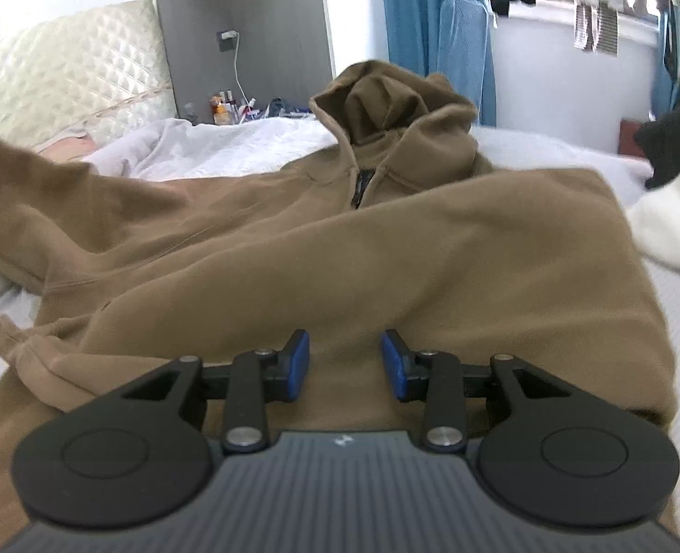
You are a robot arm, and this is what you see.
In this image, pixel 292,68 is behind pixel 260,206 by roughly 78.5 cm.
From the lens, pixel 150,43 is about 84.0 cm away.
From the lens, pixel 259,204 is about 41.2 cm away.
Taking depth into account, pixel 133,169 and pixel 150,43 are 66.1 cm apart.
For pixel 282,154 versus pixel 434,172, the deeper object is pixel 282,154.
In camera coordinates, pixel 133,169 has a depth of 59.0 cm.
